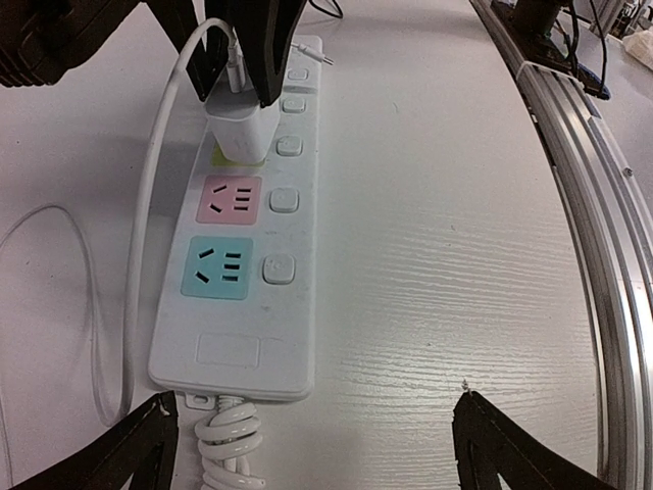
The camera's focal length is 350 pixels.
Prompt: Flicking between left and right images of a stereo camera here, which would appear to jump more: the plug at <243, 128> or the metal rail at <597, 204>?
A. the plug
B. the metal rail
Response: A

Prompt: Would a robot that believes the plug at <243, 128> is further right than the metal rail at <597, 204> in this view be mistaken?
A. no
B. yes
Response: B

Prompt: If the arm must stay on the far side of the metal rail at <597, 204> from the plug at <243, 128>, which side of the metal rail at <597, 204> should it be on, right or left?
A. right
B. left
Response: A

